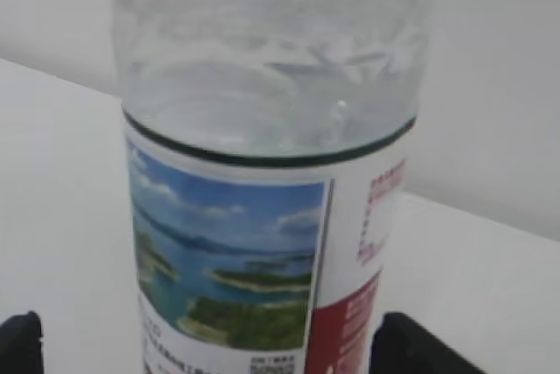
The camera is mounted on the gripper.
Depth aside, aligning with the red-and-white label at (260, 258) needs a move of 1 cm right and 2 cm up.
